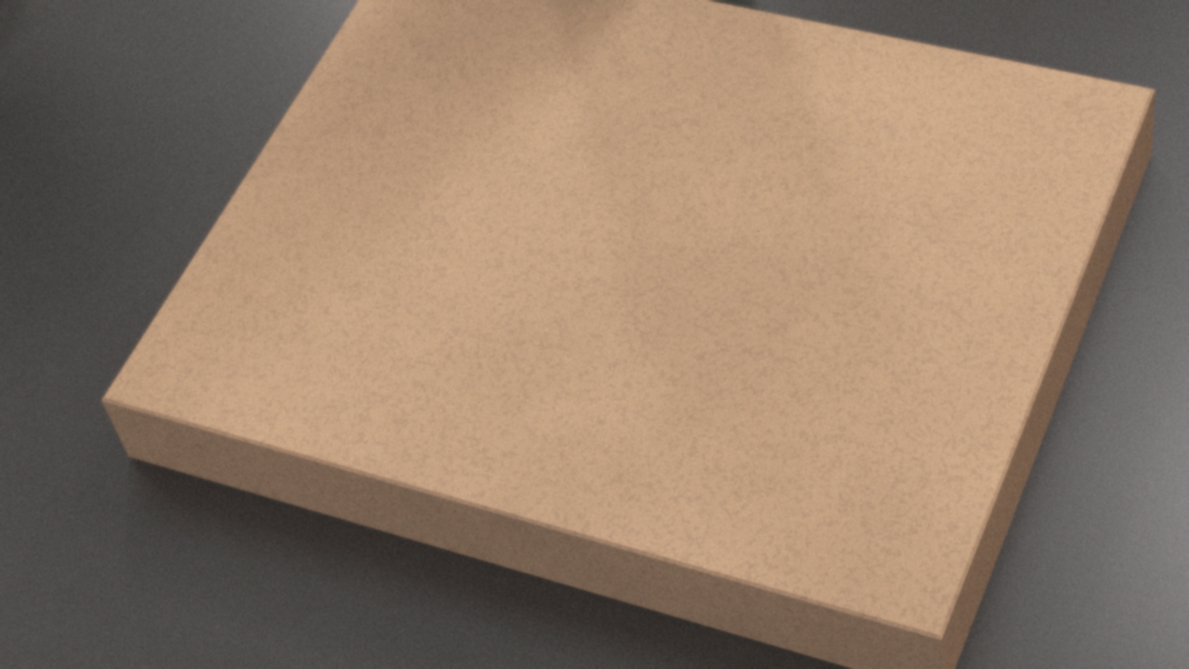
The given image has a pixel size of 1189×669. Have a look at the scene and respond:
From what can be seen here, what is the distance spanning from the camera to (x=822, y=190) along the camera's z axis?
2.254 feet

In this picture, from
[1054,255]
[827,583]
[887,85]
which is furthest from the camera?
[887,85]

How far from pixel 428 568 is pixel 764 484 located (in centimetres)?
9.6

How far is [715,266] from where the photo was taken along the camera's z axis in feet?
2.22

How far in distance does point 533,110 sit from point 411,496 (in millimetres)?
133

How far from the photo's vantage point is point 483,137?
0.72m

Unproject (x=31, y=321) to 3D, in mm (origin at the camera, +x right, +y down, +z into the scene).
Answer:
(-166, -4, 736)

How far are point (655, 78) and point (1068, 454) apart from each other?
0.539 ft

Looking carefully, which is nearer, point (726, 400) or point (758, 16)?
point (726, 400)

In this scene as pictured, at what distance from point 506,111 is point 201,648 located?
0.586ft

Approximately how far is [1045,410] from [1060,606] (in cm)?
5.4

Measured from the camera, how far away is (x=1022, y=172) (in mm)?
681

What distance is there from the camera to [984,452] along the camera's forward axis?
0.63 metres

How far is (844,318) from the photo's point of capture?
2.160 feet

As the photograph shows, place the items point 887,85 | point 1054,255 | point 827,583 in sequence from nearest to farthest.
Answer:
point 827,583
point 1054,255
point 887,85

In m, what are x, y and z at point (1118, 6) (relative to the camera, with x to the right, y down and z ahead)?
(0.158, -0.099, 0.752)

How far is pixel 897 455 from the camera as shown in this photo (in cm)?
62.9

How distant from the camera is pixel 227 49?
31.32 inches

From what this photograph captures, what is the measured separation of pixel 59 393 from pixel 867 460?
9.42 inches

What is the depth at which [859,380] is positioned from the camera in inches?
25.41

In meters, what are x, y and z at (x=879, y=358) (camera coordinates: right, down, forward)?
(0.074, 0.006, 0.649)

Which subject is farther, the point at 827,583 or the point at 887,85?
the point at 887,85
